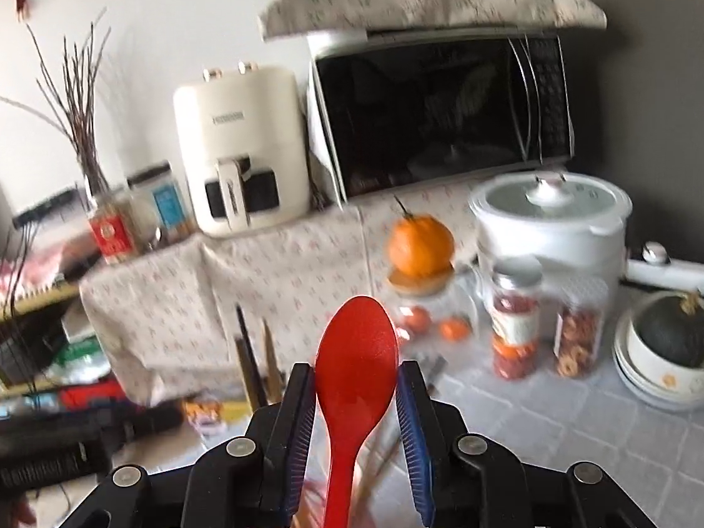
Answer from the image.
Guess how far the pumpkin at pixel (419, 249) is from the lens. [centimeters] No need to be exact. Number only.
44
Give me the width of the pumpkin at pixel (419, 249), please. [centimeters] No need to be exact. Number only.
8
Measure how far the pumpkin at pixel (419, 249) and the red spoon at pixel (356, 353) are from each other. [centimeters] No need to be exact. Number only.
33
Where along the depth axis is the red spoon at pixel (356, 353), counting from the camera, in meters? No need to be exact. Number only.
0.12
